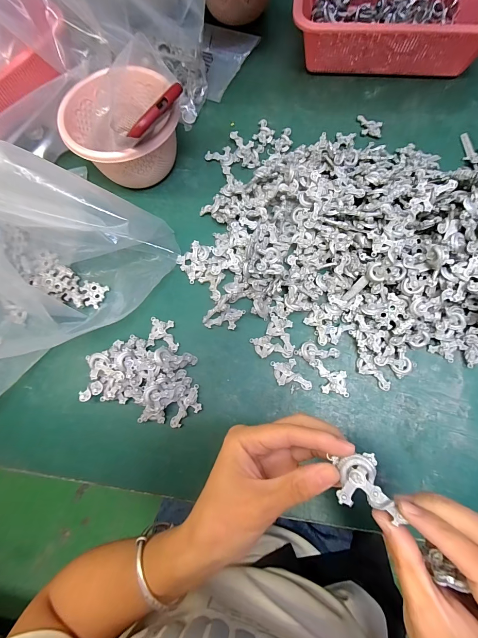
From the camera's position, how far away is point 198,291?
37.6cm

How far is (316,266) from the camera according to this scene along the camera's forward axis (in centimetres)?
35.0

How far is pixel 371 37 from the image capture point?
47.0 cm

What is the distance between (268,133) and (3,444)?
55.1 cm

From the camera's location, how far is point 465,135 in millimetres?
428

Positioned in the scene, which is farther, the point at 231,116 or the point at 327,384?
the point at 231,116

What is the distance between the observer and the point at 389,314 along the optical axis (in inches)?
13.12

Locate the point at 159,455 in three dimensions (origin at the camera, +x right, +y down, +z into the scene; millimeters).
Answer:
(-89, 153, 323)

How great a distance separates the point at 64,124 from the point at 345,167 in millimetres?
366

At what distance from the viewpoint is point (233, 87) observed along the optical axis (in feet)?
1.570

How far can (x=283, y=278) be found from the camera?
1.140ft

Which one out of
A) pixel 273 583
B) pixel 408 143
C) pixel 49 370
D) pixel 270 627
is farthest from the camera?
pixel 408 143

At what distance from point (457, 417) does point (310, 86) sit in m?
0.529

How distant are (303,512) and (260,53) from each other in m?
0.685

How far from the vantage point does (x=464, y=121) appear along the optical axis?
440 millimetres

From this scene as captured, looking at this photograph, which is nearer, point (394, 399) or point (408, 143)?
point (394, 399)

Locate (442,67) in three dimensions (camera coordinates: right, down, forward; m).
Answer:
(0.322, -0.398, 0.456)

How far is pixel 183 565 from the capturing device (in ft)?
0.618

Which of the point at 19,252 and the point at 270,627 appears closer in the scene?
the point at 270,627

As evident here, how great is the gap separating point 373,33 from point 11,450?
80.5 centimetres

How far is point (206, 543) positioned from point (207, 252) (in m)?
0.308

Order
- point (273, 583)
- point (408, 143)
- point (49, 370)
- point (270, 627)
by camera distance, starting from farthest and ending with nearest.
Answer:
point (408, 143) → point (49, 370) → point (273, 583) → point (270, 627)

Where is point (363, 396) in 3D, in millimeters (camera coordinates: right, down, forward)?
(142, 88, 328)
